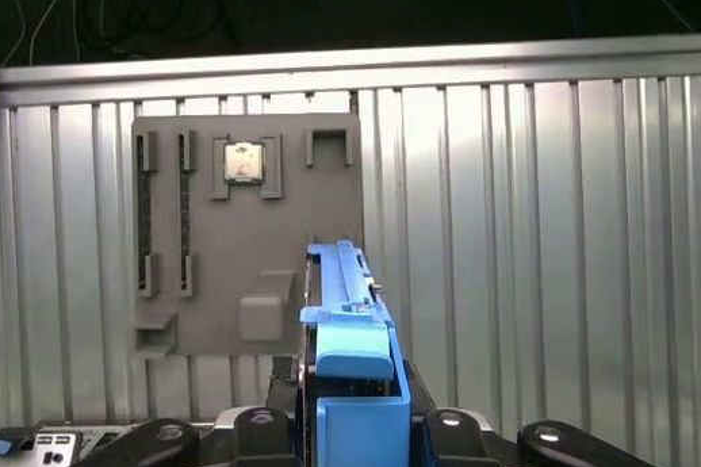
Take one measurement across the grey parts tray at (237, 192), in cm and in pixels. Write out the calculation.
True span ≈ 19.8 cm
Edges: (136, 237), (361, 233)
Span in pixels = √((361 − 136)² + (237 − 233)²) = 225 px
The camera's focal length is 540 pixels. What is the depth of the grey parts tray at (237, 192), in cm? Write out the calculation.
Distance from the camera = focal length × true span ÷ span in pixels = 540 × 19.8 ÷ 225 = 47.5 cm
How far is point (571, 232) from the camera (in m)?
0.482
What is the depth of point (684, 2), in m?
1.308
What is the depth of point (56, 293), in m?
0.496
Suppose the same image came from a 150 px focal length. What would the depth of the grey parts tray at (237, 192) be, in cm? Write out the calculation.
Distance from the camera = focal length × true span ÷ span in pixels = 150 × 19.8 ÷ 225 = 13.2 cm
